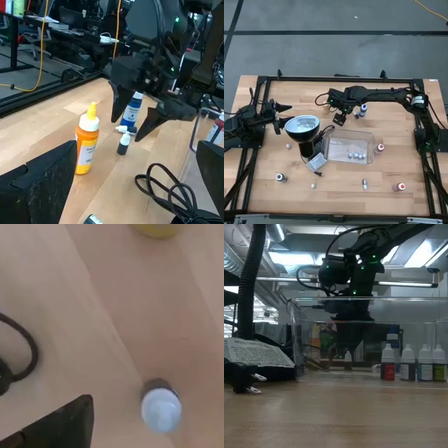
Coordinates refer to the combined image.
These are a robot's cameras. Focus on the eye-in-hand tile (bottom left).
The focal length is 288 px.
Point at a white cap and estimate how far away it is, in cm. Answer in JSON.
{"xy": [160, 406], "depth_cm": 12.4}
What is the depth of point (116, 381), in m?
0.153
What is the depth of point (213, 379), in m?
0.153
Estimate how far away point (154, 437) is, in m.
0.157
